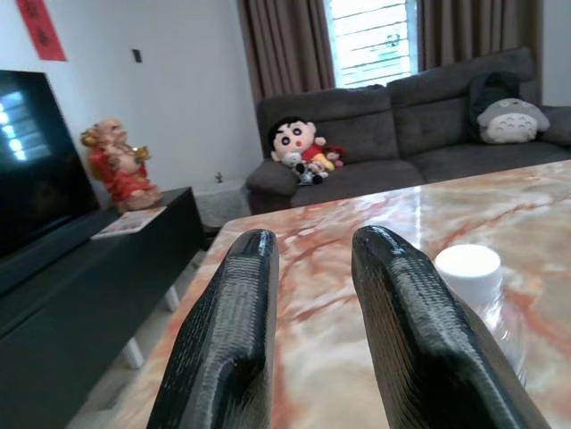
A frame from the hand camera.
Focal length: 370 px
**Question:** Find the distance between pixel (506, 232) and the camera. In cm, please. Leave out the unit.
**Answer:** 47.8

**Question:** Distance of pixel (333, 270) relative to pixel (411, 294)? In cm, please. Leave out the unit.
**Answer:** 42.1

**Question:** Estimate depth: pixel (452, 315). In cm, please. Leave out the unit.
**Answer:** 5.9

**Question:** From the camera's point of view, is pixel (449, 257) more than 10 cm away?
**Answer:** yes

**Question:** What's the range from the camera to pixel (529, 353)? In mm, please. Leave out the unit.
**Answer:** 289

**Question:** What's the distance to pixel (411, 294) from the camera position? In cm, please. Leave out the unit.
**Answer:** 6.4

